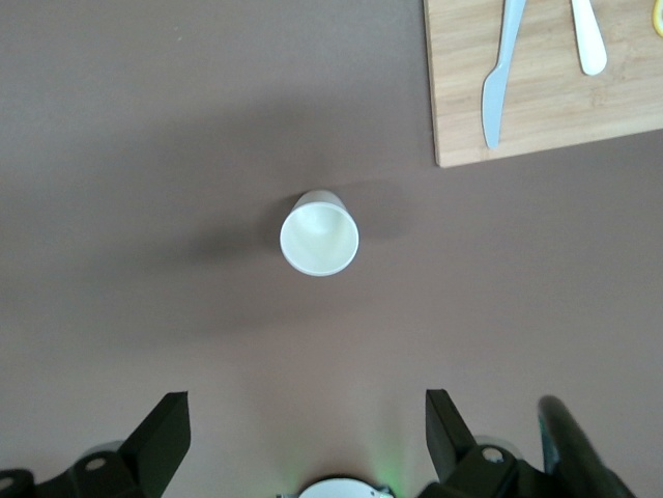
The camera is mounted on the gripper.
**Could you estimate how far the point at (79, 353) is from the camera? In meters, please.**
0.531m or so.

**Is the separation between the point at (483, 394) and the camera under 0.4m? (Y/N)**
N

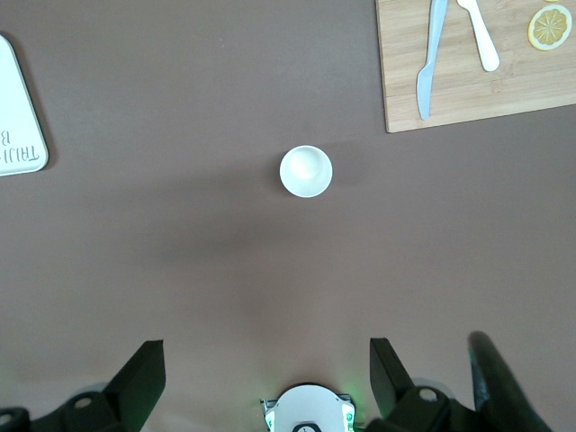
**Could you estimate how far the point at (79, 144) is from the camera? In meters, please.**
0.588m or so.

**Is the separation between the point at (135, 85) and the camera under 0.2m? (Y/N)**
N

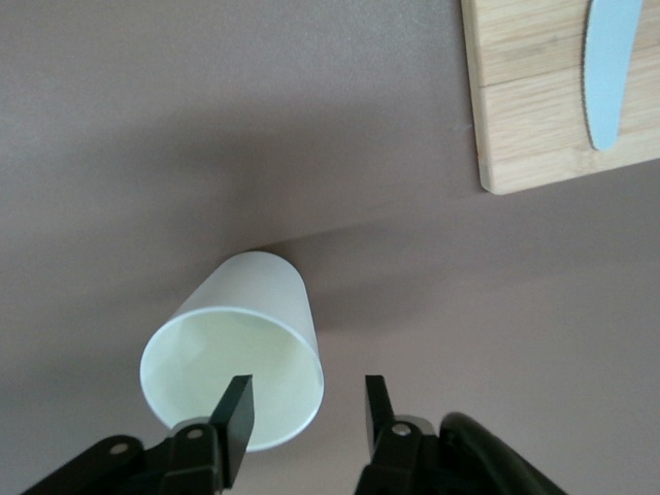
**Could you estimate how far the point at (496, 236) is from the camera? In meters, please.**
0.231m or so.

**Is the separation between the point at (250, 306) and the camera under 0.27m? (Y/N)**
Y

